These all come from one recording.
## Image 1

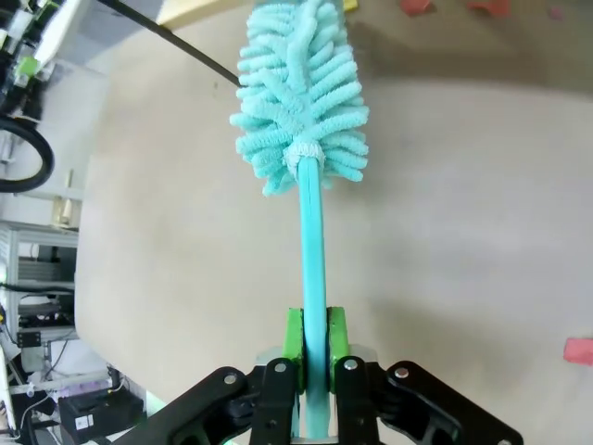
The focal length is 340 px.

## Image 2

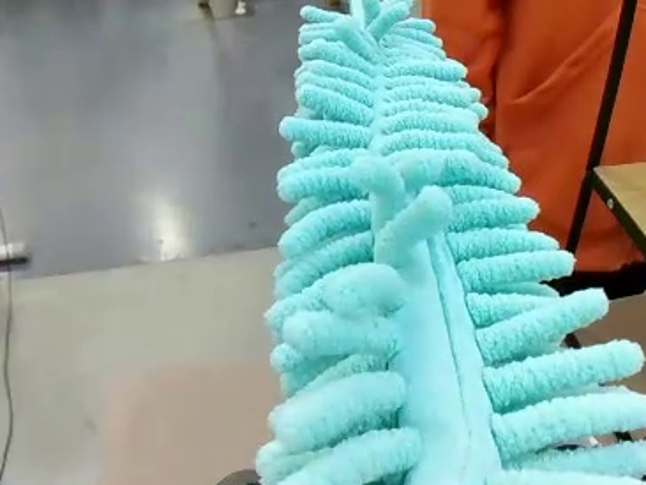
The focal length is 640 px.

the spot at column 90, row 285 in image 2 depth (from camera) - 187.3 cm
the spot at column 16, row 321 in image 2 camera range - 176.2 cm
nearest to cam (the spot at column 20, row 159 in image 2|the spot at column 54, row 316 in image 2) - The spot at column 54, row 316 in image 2
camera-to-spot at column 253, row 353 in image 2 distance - 164.3 cm
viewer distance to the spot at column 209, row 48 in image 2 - 311.5 cm
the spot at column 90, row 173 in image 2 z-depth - 232.8 cm
